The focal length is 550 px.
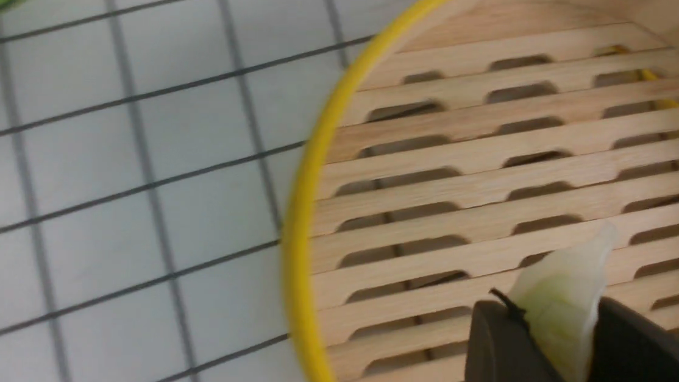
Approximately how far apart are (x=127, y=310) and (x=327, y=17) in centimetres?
16.1

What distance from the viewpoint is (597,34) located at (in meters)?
0.249

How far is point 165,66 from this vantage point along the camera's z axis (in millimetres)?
250

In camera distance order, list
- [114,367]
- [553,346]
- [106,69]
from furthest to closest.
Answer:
[106,69], [114,367], [553,346]

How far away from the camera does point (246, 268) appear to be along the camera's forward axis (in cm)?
23.7

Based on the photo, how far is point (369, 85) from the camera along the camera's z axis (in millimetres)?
231

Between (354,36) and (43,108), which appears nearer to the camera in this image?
(43,108)

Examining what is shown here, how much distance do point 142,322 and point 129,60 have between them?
0.116 m

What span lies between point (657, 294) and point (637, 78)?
0.098m

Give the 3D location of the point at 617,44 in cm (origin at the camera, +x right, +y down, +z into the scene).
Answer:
(12.3, -6.5, 25.0)

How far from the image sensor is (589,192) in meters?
0.236

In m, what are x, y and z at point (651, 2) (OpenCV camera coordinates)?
(0.132, -0.079, 0.237)

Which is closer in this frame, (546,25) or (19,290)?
(19,290)

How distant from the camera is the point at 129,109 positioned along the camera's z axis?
0.802 ft

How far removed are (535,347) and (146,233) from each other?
181mm

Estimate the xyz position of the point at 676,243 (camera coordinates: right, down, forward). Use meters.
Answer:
(0.145, 0.023, 0.240)

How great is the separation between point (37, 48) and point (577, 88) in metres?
0.239

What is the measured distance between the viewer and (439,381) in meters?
0.210

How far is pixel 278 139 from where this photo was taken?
251 millimetres

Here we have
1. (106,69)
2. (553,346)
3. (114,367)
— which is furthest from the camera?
(106,69)

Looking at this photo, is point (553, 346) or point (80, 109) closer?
point (553, 346)

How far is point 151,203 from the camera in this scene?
0.237 metres

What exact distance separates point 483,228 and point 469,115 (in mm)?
49
